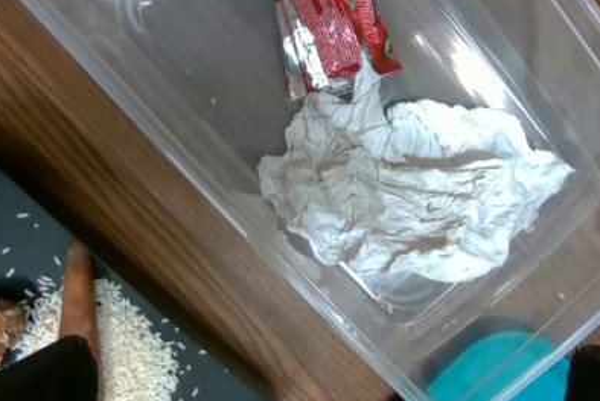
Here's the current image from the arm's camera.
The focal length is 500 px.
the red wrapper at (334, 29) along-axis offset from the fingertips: 21.2 cm
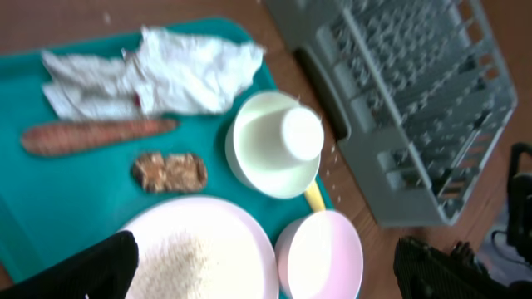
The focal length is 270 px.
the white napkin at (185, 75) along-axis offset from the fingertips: 18.9 cm
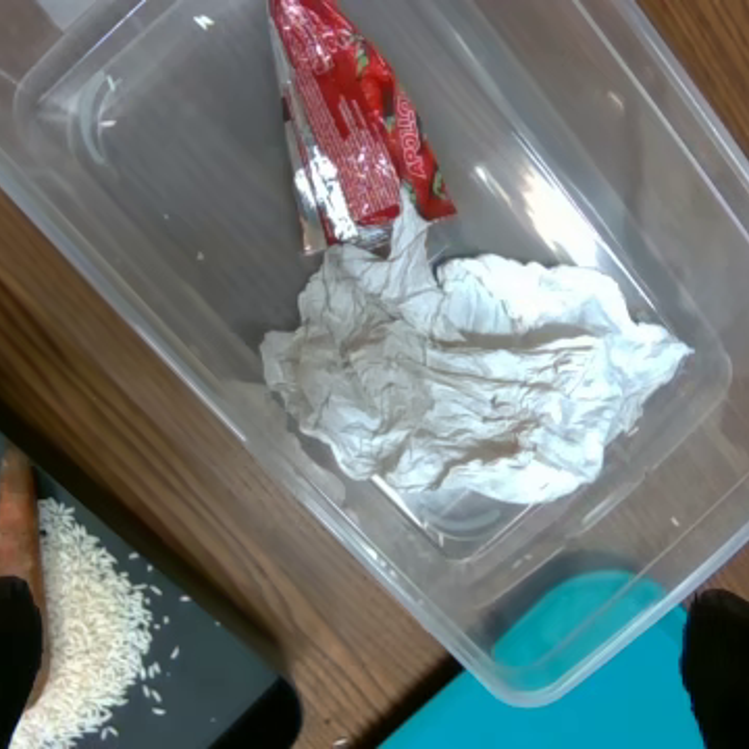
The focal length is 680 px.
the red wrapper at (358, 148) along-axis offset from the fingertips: 21.4 cm
